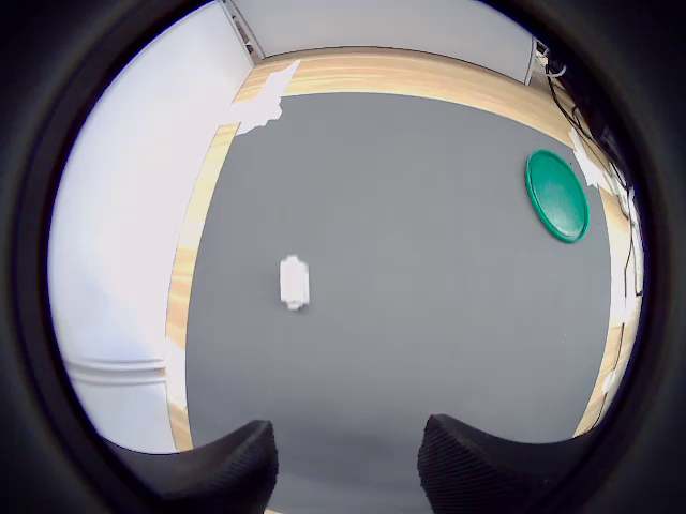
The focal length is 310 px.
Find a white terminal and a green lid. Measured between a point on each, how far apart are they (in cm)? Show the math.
White terminal: pixel (293, 283), depth ≈ 17.9 cm
Green lid: pixel (556, 194), depth ≈ 17.9 cm
Difference in the image plane ≈ 22.2 cm
Depth difference = 17.9 − 17.9 = 0.0 cm
Total distance = √(difference in the image plane² + depth difference²) = √(22.2² + 0.0²) = 22.2 cm
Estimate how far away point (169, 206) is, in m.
0.20
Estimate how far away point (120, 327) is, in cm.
14.5
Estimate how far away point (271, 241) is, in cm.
20.7
